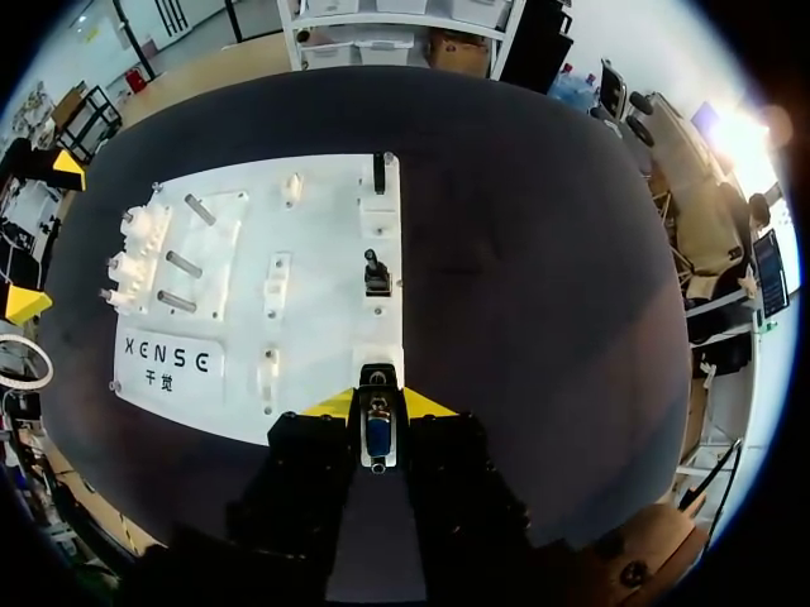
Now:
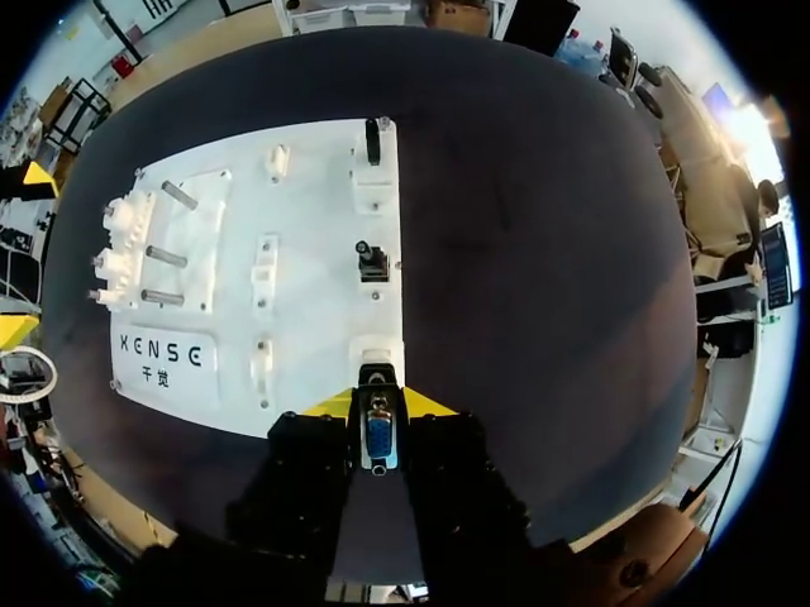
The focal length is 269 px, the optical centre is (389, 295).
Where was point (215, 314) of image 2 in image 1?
[226, 322]
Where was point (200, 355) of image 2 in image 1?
[207, 362]
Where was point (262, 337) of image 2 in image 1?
[270, 346]
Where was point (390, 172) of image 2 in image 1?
[393, 201]
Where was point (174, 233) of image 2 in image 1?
[190, 245]
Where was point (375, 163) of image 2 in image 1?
[380, 193]
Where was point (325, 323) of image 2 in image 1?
[331, 334]
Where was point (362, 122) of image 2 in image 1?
[370, 156]
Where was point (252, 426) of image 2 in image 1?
[255, 433]
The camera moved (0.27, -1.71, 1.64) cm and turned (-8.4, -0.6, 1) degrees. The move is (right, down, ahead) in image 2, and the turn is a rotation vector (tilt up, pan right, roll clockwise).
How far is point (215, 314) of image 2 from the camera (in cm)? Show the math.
Same point in image 1: (226, 322)
Lens distortion: too large to triangulate
Estimated depth ≈ 16.9 cm
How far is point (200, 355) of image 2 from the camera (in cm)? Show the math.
Same point in image 1: (207, 362)
Lens distortion: too large to triangulate
Estimated depth ≈ 16.4 cm
